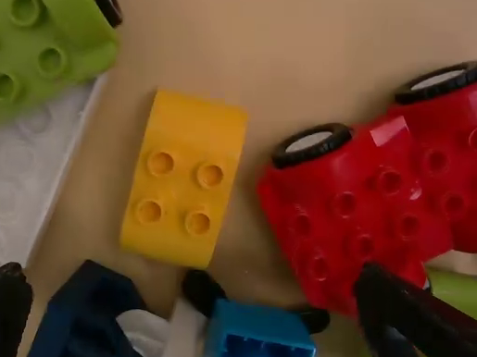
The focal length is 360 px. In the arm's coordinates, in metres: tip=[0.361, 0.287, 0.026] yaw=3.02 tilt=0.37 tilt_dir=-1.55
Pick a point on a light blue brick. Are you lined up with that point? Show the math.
Light blue brick: at (259, 338)
Spot straight below the gripper: (194, 248)
Error right in the picture ≈ 0.021 m
Error up in the picture ≈ -0.026 m
Picture right, in the arm's axes = (cos(yaw), sin(yaw)) = (cos(3.02), sin(3.02)) = (-0.993, 0.121)
Picture up, in the arm's axes = (-sin(yaw), cos(yaw)) = (-0.121, -0.993)
Move = error right × picture right + error up × picture up = 0.021 × (-0.993, 0.121) + (-0.026) × (-0.121, -0.993) = (-0.018, 0.028) m
Target = tip + move = (0.361, 0.287) + (-0.018, 0.028) = (0.343, 0.315) m
Distance to move = √((-0.018)² + 0.028²) = 0.033 m
Lined up (within 0.02 m)? 0.033 ≥ 0.02, so no
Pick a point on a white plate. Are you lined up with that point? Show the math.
White plate: at (15, 178)
Spot straight below the gripper: (194, 248)
Error right in the picture ≈ -0.063 m
Error up in the picture ≈ 0.023 m
Picture right, in the arm's axes = (cos(yaw), sin(yaw)) = (cos(3.02), sin(3.02)) = (-0.993, 0.121)
Picture up, in the arm's axes = (-sin(yaw), cos(yaw)) = (-0.121, -0.993)
Move = error right × picture right + error up × picture up = -0.063 × (-0.993, 0.121) + 0.023 × (-0.121, -0.993) = (0.060, -0.030) m
Target = tip + move = (0.361, 0.287) + (0.060, -0.030) = (0.421, 0.257) m
Distance to move = √(0.060² + (-0.030)²) = 0.067 m
Lined up (within 0.02 m)? 0.067 ≥ 0.02, so no
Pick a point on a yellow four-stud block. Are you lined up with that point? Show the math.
Yellow four-stud block: at (185, 178)
Spot straight below the gripper: (194, 248)
Error right in the picture ≈ -0.003 m
Error up in the picture ≈ 0.024 m
Picture right, in the arm's axes = (cos(yaw), sin(yaw)) = (cos(3.02), sin(3.02)) = (-0.993, 0.121)
Picture up, in the arm's axes = (-sin(yaw), cos(yaw)) = (-0.121, -0.993)
Move = error right × picture right + error up × picture up = -0.003 × (-0.993, 0.121) + 0.024 × (-0.121, -0.993) = (0.000, -0.024) m
Target = tip + move = (0.361, 0.287) + (0.000, -0.024) = (0.361, 0.263) m
Distance to move = √(0.000² + (-0.024)²) = 0.024 m
Lined up (within 0.02 m)? 0.024 ≥ 0.02, so no
